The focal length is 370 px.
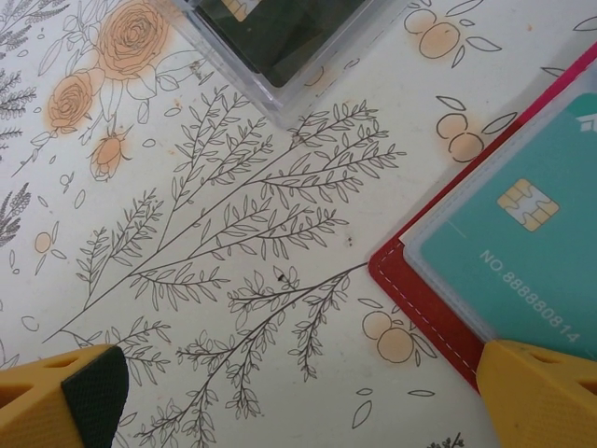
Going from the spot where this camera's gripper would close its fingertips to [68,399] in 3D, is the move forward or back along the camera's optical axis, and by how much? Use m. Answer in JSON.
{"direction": "back", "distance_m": 0.021}

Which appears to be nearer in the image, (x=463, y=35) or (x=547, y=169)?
(x=547, y=169)

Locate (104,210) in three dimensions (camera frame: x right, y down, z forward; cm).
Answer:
(-7.8, -0.6, 15.0)

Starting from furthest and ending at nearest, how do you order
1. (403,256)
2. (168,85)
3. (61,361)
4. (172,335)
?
(168,85), (172,335), (403,256), (61,361)

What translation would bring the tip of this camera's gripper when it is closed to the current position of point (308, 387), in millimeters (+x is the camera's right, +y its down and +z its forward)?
(2, 15, 18)

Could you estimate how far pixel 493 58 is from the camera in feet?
0.362

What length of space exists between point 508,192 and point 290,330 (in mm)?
74

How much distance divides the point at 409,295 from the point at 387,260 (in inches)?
0.46

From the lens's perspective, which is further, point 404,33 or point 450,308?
point 404,33

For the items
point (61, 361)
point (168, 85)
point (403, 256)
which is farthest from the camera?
point (168, 85)

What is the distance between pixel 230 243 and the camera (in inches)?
5.06

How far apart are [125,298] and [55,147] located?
0.269 ft

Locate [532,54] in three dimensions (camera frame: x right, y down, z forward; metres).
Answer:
(0.070, -0.050, 0.107)

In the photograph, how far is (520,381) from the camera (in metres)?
0.077

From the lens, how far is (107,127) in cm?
15.7

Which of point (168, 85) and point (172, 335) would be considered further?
point (168, 85)

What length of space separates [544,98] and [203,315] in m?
0.125

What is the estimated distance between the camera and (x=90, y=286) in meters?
0.146

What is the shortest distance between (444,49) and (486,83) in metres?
0.018

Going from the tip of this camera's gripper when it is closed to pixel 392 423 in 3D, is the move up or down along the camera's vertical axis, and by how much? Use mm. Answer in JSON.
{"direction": "down", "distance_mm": 21}

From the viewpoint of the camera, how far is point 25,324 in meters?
0.153

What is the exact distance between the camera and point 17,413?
0.200 feet

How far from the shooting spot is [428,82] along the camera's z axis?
0.379ft

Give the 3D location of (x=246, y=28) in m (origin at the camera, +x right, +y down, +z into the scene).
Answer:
(-0.014, -0.058, 0.109)

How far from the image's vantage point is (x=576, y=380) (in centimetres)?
6.9

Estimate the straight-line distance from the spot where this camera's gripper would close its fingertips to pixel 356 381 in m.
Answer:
0.024

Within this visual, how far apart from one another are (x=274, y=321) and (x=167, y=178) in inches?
2.72
